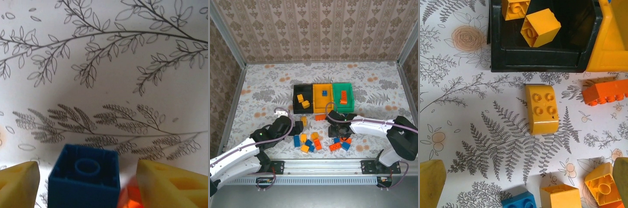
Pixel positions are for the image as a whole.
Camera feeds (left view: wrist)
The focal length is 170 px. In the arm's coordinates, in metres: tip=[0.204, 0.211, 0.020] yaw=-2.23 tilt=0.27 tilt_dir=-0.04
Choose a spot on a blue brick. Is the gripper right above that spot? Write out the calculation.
Blue brick: at (85, 173)
Spot straight below the gripper: (88, 168)
Offset right in the image: about 0.000 m
Offset up in the image: about 0.005 m, after correcting for the viewing angle (in raw pixels, the point is below the landing spot)
Image right, in the arm's axes = (cos(yaw), sin(yaw)) = (cos(-2.23), sin(-2.23)) = (-0.612, -0.790)
Image up, in the arm's axes = (-sin(yaw), cos(yaw)) = (0.790, -0.612)
Move = offset right * image right + offset up * image up = 0.000 * (-0.612, -0.790) + 0.005 * (0.790, -0.612) = (0.004, -0.003) m
Goal = tip + move = (0.204, 0.211) + (0.004, -0.003) = (0.208, 0.208) m
Distance to move = sqrt(0.004^2 + (-0.003)^2) = 0.005 m
Lined up (within 0.02 m)? 0.005 < 0.02, so yes
